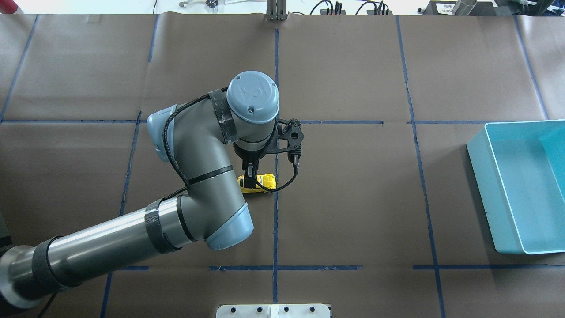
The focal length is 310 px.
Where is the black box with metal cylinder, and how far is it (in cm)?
(445, 7), 109.8 cm
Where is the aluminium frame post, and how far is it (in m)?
(276, 10), 0.992 m
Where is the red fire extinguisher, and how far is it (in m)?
(6, 6), 1.141 m
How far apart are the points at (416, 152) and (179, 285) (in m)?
0.71
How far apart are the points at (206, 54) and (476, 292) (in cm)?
99.1
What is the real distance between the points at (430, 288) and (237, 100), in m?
0.65
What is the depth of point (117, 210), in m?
0.80
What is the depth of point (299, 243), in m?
0.78
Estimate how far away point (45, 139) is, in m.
0.87
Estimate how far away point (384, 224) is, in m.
0.80
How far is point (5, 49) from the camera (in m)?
0.98
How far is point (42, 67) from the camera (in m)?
0.95
